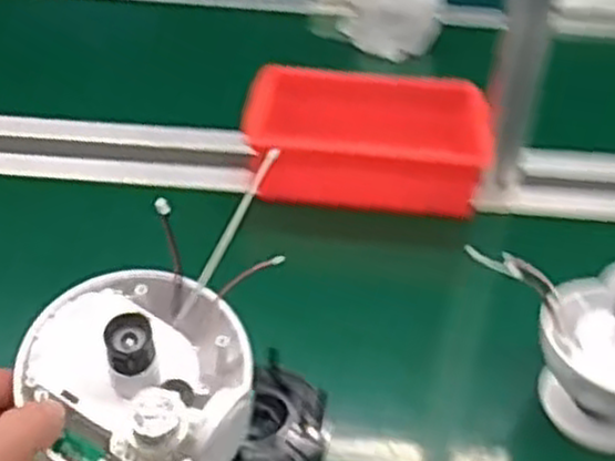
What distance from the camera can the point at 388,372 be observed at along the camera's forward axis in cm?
106.8

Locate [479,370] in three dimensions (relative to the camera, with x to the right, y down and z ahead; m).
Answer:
(0.210, 0.172, 1.027)

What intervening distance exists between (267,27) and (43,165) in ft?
1.627

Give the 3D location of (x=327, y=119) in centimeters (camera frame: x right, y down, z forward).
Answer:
(2.1, -11.9, 90.1)

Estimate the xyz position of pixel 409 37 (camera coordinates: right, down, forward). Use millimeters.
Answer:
(137, -260, 1129)

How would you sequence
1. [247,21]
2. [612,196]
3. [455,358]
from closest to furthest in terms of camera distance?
1. [612,196]
2. [455,358]
3. [247,21]

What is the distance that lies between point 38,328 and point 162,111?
1.055 meters

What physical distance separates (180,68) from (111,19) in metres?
0.134

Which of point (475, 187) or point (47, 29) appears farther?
point (47, 29)

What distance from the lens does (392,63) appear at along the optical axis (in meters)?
1.126

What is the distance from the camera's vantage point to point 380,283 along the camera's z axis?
3.384 feet

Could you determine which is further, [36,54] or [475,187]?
[36,54]

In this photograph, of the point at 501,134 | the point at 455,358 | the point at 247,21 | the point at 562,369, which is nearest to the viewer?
the point at 562,369

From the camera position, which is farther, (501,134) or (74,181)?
(74,181)

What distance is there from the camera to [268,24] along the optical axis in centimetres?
136.4

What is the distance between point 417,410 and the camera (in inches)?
42.31

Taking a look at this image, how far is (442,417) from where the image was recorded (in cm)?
106.6

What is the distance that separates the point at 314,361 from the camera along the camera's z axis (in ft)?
3.534

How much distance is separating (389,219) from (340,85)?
0.175m

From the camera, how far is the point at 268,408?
0.600 m

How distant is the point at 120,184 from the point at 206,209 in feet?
0.344

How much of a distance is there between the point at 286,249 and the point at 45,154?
31.0 centimetres

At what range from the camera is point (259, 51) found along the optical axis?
138.8 centimetres
